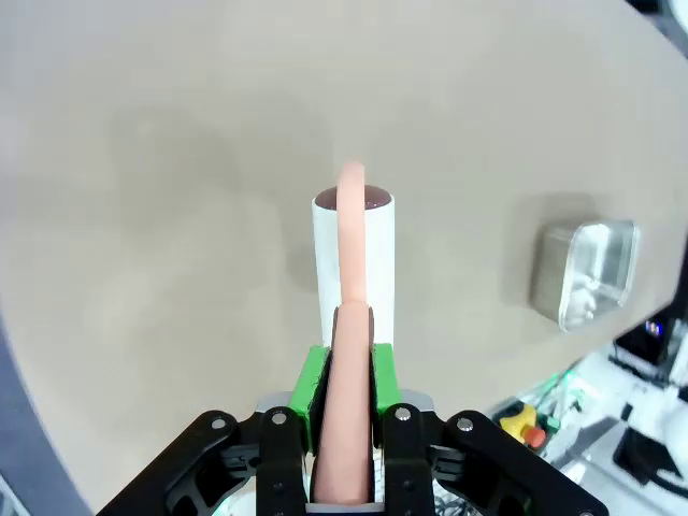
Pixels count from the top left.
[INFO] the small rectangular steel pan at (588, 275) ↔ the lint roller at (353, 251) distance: 46.6 cm.
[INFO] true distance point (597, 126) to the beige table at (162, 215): 50.3 cm.
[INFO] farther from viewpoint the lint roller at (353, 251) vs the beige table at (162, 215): The beige table.
